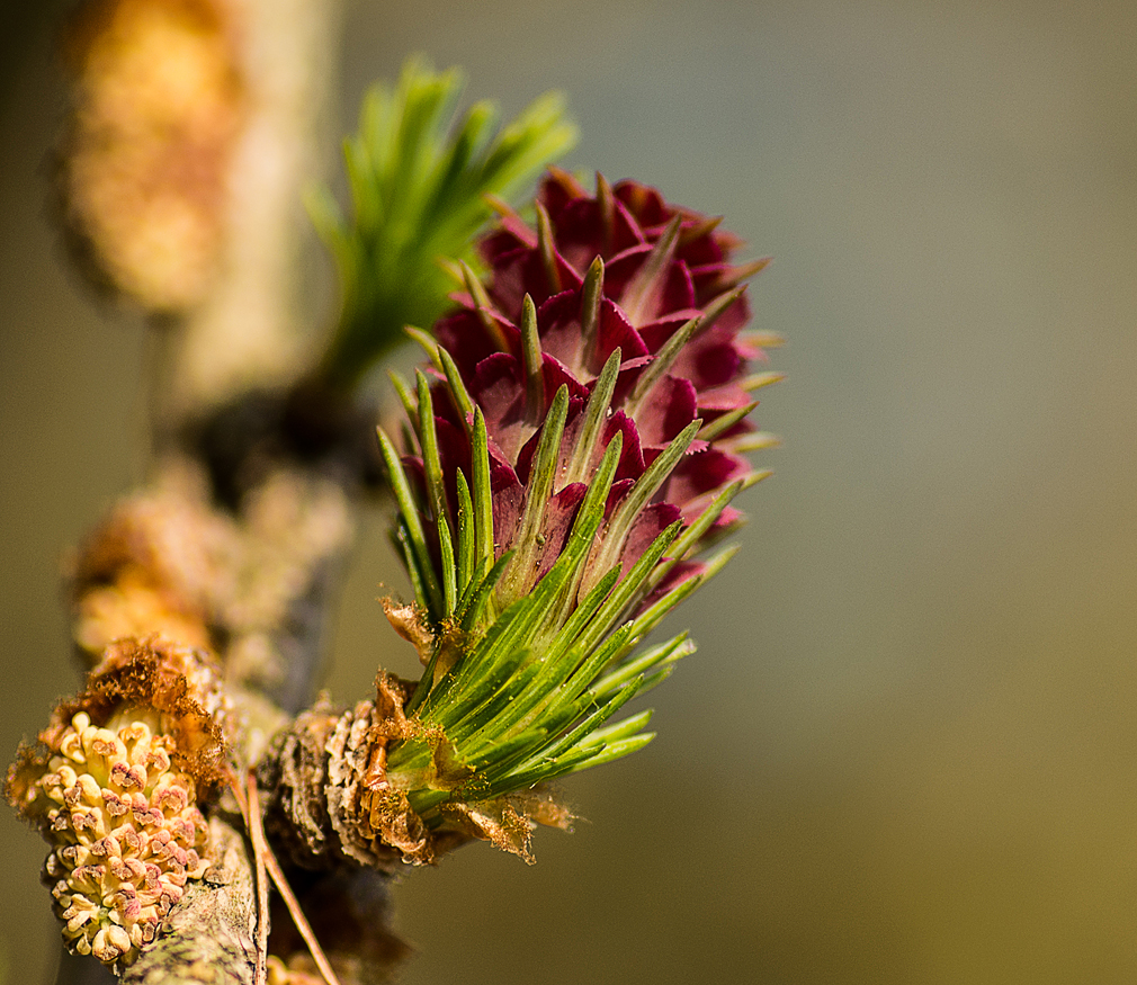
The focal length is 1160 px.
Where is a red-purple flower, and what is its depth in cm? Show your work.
Position in the image: (566, 485)
Endpoints: (466, 827), (644, 190)
Span in the image = sqrt((644 - 466)^2 + (827 - 190)^2) = 661 px
Real span ≈ 2.2 cm
Depth = focal length * real span / span in the image = 1160 * 2.2 / 661 = 3.9 cm
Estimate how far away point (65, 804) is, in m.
0.04
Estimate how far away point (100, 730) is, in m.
0.04
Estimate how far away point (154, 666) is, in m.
0.04
